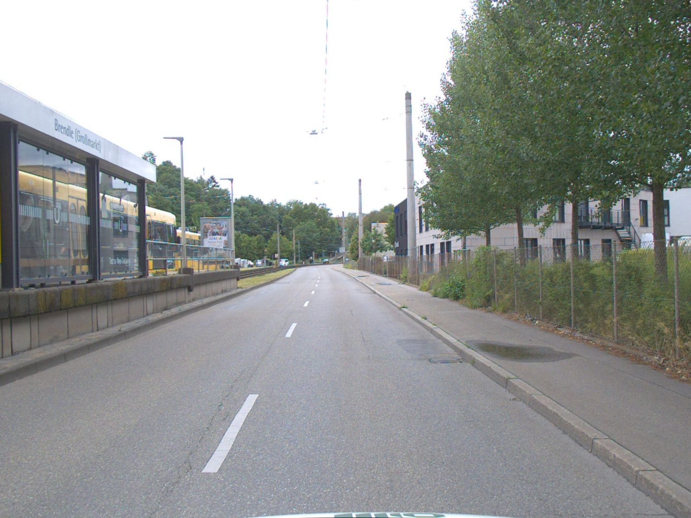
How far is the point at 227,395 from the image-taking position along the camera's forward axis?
25.6 ft

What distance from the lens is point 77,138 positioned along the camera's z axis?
488 inches

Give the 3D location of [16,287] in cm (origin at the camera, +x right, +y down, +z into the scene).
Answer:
(-474, 39, 1010)

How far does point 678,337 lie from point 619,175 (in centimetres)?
424

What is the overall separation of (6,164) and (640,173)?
10.3m

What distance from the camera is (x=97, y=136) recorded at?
44.1ft

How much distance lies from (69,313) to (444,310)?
428 inches

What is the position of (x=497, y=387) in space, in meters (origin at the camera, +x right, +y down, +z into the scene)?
(1.82, 1.47, 8.35)

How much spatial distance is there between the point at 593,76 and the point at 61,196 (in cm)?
1368

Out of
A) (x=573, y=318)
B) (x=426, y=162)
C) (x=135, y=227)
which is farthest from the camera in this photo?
(x=426, y=162)

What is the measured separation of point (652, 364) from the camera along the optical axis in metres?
9.04

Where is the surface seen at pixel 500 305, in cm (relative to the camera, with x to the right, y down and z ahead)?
(408, 118, 1826)

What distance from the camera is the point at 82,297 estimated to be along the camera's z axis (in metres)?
12.3

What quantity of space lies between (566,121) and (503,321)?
181 inches

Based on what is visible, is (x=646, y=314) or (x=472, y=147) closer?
(x=646, y=314)

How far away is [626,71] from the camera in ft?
31.5

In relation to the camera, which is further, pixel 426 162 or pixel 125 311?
pixel 426 162

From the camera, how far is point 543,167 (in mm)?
13623

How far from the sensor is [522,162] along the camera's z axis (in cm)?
1390

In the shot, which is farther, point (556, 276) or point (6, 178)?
point (556, 276)

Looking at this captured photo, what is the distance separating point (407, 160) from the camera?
46806mm

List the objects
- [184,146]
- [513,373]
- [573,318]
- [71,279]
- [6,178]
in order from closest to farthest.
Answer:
[513,373]
[6,178]
[71,279]
[573,318]
[184,146]

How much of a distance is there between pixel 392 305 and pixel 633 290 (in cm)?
1331
